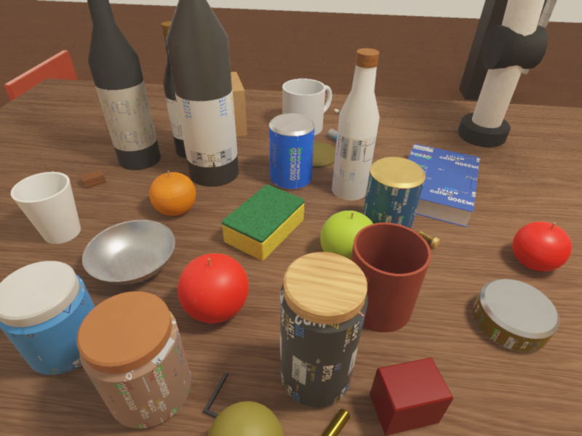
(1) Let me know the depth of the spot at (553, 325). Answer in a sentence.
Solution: I'd estimate 43.5 centimetres.
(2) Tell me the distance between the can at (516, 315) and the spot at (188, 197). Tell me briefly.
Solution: Just about 45.7 centimetres.
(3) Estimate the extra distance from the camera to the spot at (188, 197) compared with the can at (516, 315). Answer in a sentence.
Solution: The spot at (188, 197) is 15.1 centimetres farther back.
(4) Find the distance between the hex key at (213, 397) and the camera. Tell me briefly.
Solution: About 39.9 centimetres from the camera.
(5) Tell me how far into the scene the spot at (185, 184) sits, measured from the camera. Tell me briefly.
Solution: Around 59.4 centimetres.
